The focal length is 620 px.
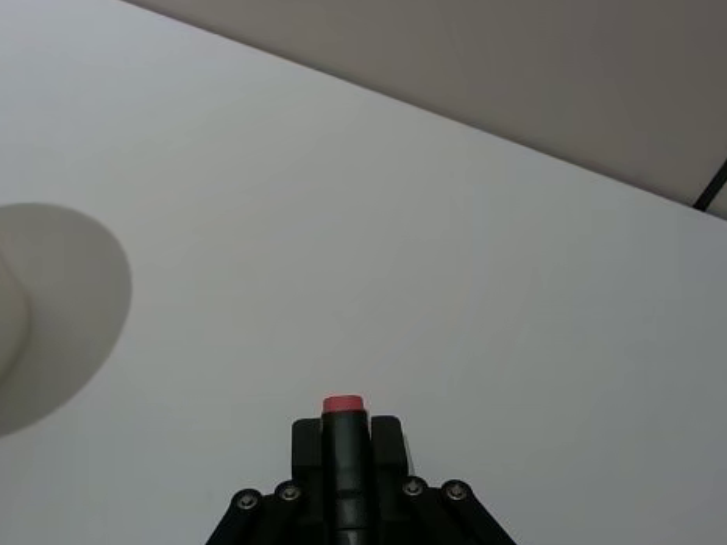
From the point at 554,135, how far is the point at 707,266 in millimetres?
78

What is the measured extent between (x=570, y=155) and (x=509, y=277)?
0.066 m

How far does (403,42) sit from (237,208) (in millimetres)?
100

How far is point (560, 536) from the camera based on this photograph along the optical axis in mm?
191

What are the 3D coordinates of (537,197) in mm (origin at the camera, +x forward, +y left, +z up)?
(256, -71, 31)

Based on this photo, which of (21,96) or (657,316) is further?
(21,96)

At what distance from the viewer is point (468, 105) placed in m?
0.269

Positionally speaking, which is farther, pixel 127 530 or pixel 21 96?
pixel 21 96

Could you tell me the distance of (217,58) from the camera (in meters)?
0.299

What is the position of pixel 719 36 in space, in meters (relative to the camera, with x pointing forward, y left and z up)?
(0.198, -0.114, 0.075)

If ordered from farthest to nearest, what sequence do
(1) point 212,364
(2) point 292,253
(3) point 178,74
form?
(3) point 178,74, (2) point 292,253, (1) point 212,364

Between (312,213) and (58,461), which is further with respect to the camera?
(312,213)

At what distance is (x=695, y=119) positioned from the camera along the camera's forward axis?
22.4 cm

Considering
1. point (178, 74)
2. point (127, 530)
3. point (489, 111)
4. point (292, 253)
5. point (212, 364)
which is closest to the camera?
point (127, 530)

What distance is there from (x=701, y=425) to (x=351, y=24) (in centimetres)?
20.5

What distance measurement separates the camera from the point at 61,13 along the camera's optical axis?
317 mm

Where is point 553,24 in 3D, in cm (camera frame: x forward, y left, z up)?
(22.2, -6.8, 9.0)

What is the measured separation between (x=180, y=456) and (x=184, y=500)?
0.046 ft

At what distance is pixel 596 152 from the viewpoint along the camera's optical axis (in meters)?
0.256

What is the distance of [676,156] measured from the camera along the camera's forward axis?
240 millimetres

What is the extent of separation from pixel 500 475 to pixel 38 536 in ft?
0.468

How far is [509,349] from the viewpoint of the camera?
222 mm

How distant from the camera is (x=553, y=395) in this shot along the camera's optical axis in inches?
8.44
